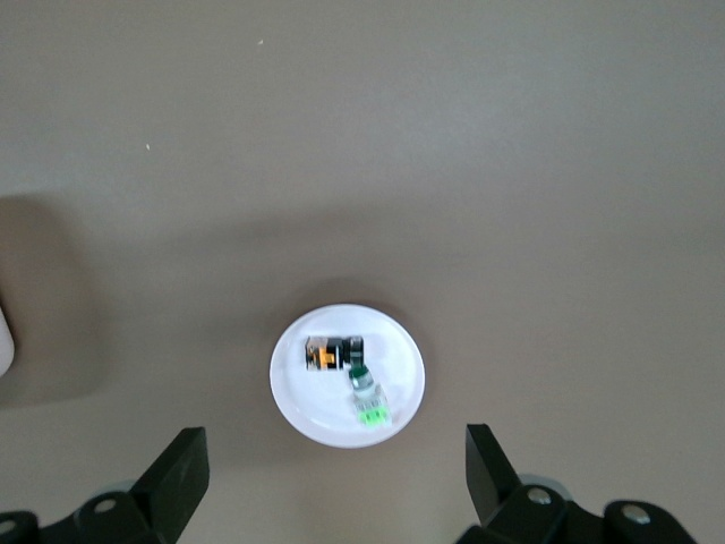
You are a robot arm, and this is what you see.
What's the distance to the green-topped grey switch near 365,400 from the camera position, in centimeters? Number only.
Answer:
51.9
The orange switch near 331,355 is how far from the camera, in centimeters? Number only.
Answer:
49.5
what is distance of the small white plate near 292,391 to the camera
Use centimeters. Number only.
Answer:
53.9
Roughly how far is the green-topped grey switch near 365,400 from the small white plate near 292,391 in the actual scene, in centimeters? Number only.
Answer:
9.1
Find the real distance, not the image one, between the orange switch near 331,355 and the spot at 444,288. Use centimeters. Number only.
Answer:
15.1
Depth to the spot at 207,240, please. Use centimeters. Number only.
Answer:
50.4
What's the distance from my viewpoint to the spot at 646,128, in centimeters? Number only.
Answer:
46.3
